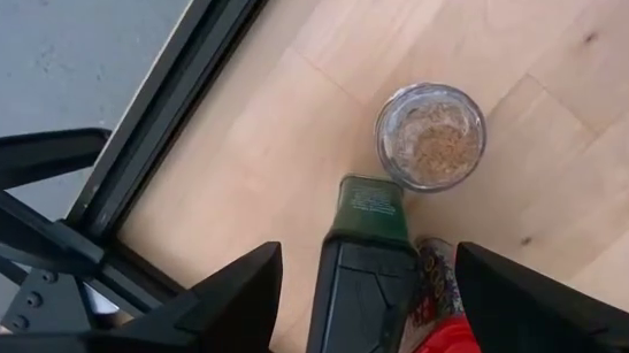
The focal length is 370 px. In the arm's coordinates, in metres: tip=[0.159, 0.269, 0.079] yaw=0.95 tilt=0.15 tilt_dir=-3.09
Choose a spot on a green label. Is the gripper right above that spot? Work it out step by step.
Green label: pixel (371, 210)
Where the gripper would land: (371, 258)
Error right in the picture ≈ 0.000 m
Error up in the picture ≈ 0.006 m
Picture right, in the arm's axes = (cos(yaw), sin(yaw)) = (cos(0.95), sin(0.95)) = (0.582, 0.813)
Picture up, in the arm's axes = (-sin(yaw), cos(yaw)) = (-0.813, 0.582)
Move = error right · picture right + error up · picture up = 0.000 · (0.582, 0.813) + 0.006 · (-0.813, 0.582) = (-0.005, 0.003) m
Goal = tip + move = (0.159, 0.269) + (-0.005, 0.003) = (0.154, 0.272) m
Distance to move = √((-0.005)² + 0.003²) = 0.006 m
Lined up (within 0.02 m)? 0.006 < 0.02, so yes
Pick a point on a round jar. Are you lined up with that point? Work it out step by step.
Round jar: pixel (430, 133)
Where the gripper would land: (371, 258)
Error right in the picture ≈ 0.020 m
Error up in the picture ≈ 0.036 m
Picture right, in the arm's axes = (cos(yaw), sin(yaw)) = (cos(0.95), sin(0.95)) = (0.582, 0.813)
Picture up, in the arm's axes = (-sin(yaw), cos(yaw)) = (-0.813, 0.582)
Move = error right · picture right + error up · picture up = 0.020 · (0.582, 0.813) + 0.036 · (-0.813, 0.582) = (-0.018, 0.037) m
Goal = tip + move = (0.159, 0.269) + (-0.018, 0.037) = (0.141, 0.306) m
Distance to move = √((-0.018)² + 0.037²) = 0.041 m
Lined up (within 0.02 m)? 0.041 ≥ 0.02, so no
